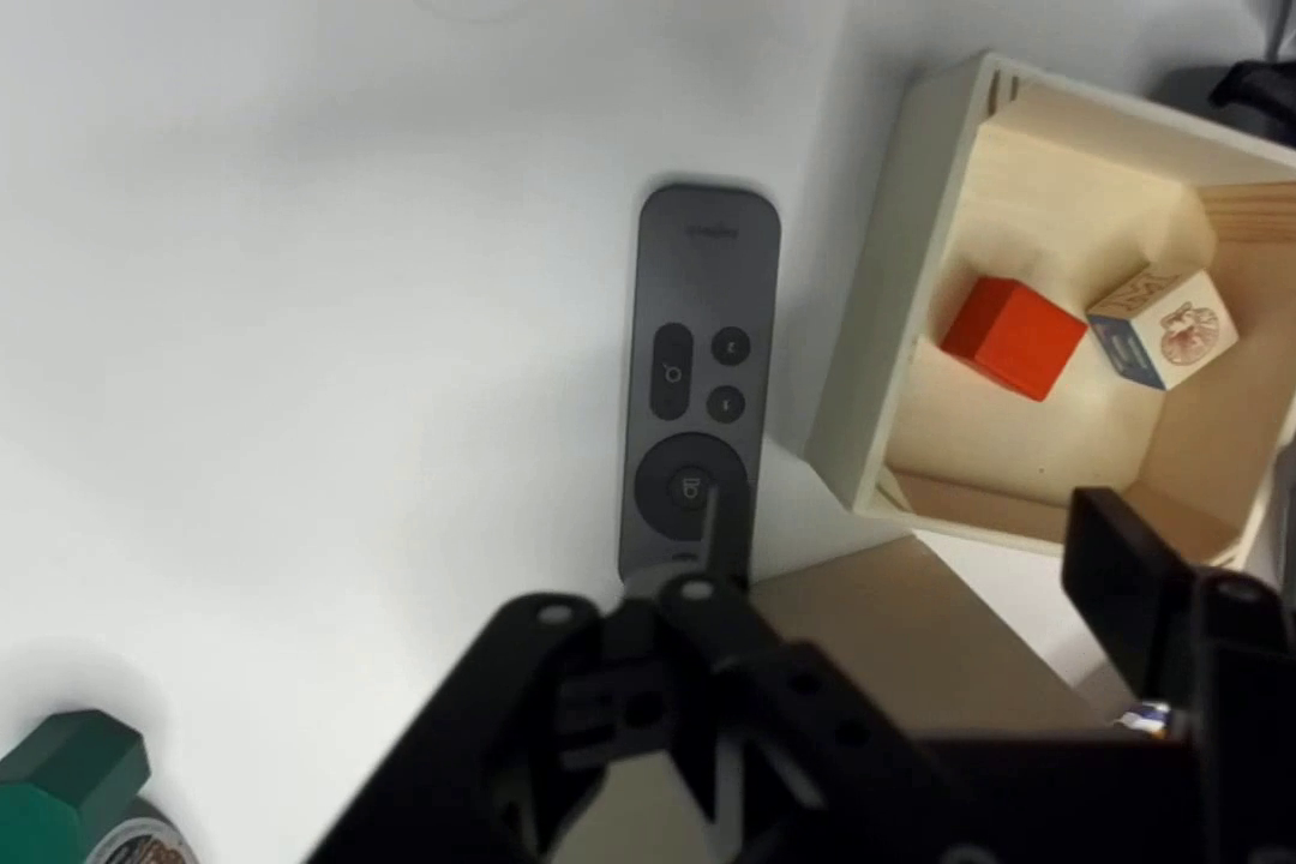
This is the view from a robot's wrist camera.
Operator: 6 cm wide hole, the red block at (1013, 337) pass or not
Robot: Yes.
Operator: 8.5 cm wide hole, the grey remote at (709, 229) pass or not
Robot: Yes.
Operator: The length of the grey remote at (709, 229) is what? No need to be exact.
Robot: Roughly 13 cm.
